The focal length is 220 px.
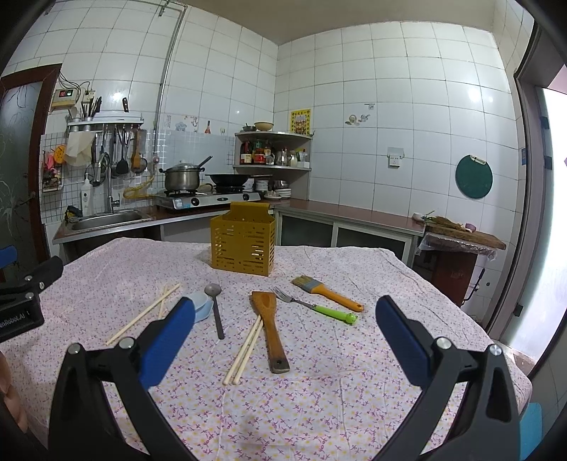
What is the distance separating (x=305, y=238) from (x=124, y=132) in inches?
60.53

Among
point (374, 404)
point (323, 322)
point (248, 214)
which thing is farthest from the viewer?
point (248, 214)

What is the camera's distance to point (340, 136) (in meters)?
1.831

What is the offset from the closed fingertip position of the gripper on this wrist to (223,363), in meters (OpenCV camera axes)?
(-0.082, 0.138, 0.117)

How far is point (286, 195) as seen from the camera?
7.153 ft

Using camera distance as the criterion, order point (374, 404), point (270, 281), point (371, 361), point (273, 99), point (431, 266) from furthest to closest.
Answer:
point (273, 99), point (431, 266), point (270, 281), point (371, 361), point (374, 404)

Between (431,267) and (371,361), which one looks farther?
(431,267)

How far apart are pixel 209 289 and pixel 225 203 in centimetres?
106.0

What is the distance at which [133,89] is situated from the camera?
1055 millimetres

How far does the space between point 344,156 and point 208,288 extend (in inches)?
70.25

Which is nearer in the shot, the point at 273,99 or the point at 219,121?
the point at 219,121

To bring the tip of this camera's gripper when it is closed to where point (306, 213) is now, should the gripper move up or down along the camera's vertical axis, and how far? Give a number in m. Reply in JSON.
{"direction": "up", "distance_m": 0.172}

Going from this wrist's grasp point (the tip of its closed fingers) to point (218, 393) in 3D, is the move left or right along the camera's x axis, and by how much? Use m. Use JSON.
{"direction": "left", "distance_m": 0.078}

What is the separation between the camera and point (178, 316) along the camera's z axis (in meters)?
0.085

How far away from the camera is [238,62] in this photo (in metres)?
1.687

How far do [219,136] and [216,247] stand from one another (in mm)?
1627

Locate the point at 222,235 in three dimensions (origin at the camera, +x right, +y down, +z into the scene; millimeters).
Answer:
(-149, 7, 517)

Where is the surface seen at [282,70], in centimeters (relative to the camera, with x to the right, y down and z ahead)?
(-2.3, -190.9, 205.0)

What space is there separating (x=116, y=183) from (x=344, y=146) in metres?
1.880

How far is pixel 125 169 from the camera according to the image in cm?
110.1

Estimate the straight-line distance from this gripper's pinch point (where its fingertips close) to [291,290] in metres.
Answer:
0.342

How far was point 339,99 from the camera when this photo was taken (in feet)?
5.733

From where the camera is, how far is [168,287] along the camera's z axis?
0.419m

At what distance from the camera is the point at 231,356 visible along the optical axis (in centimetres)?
26.1

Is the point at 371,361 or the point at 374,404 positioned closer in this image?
the point at 374,404

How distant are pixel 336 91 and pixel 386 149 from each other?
76.0 centimetres

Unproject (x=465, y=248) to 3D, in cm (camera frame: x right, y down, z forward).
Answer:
(106.3, 8.9, 95.5)
